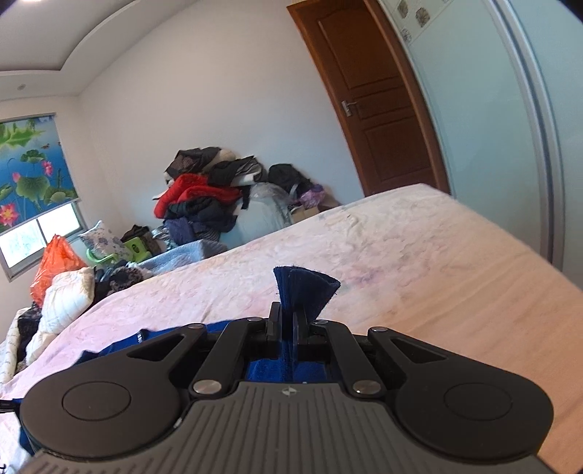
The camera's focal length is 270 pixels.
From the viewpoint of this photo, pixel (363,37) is 1.78 m away.
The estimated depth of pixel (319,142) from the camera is 2.21 m.
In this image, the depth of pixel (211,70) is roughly 2.05 m.
